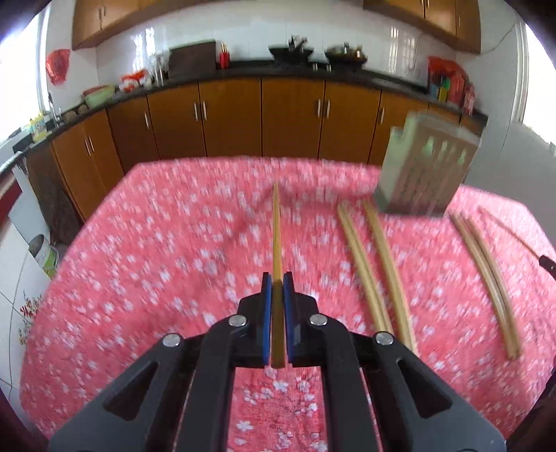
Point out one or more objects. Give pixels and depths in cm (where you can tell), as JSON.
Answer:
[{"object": "perforated metal utensil holder", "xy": [422, 170], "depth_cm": 22.7}, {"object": "red floral tablecloth", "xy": [156, 264], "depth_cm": 20.6}, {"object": "single wooden chopstick", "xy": [276, 229]}]

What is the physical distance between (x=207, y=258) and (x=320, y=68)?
5.011ft

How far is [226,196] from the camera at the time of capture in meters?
0.30

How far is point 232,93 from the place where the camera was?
1.10 metres

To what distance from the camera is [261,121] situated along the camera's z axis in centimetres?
124.7

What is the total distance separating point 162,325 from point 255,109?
4.328 feet

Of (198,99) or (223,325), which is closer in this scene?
(223,325)

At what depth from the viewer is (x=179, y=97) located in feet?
3.56

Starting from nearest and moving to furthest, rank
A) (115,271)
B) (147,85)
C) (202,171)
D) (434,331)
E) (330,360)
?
1. (330,360)
2. (434,331)
3. (115,271)
4. (202,171)
5. (147,85)

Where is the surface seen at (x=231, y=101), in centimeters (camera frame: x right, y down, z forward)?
(-28.6, -78.1, 114.2)

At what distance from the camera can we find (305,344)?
0.209ft

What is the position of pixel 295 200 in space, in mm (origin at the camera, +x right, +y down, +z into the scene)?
(25, -37, 295)

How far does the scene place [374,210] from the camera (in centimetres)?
28.5

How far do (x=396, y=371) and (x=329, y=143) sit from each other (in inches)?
58.74

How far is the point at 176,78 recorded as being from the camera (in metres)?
1.23

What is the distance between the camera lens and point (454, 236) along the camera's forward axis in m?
0.25

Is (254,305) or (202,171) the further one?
(202,171)

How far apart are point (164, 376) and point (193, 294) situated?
0.15m
